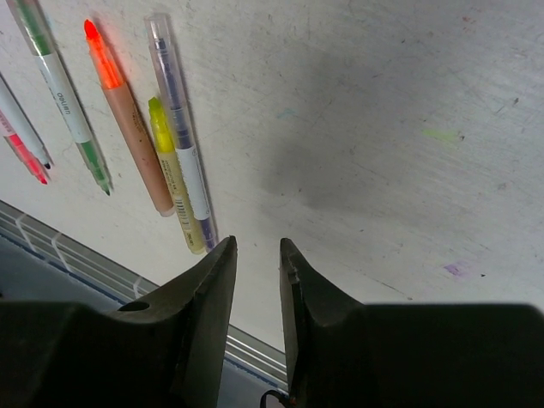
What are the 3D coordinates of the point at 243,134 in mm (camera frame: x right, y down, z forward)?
(-13, -31, 148)

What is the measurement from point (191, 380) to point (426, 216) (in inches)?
4.36

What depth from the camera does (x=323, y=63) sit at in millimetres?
114

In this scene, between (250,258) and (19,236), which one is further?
(19,236)

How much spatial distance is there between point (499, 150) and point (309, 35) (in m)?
0.073

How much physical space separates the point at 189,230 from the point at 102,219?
101mm

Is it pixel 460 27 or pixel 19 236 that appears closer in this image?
pixel 460 27

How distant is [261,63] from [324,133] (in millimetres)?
35

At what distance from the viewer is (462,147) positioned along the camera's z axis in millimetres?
114

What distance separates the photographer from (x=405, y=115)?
4.50 inches

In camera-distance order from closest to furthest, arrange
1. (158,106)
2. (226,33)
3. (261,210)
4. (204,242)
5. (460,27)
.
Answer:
(460,27)
(226,33)
(158,106)
(261,210)
(204,242)

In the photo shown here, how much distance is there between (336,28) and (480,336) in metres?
0.099

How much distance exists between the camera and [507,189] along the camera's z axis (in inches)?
4.61

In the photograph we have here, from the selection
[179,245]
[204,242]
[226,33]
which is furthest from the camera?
[179,245]

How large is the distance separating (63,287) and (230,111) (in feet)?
1.456

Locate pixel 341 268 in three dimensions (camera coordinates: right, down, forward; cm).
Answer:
(3.8, 3.5, 18.4)

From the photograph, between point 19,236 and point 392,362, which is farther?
point 19,236

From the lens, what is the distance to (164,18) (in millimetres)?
126

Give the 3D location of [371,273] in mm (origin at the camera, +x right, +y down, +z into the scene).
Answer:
(52, 37, 177)

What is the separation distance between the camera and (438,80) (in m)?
0.103

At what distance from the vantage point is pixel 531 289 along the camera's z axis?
14.1 cm

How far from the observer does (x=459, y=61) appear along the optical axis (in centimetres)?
9.8

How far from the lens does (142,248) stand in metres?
0.270
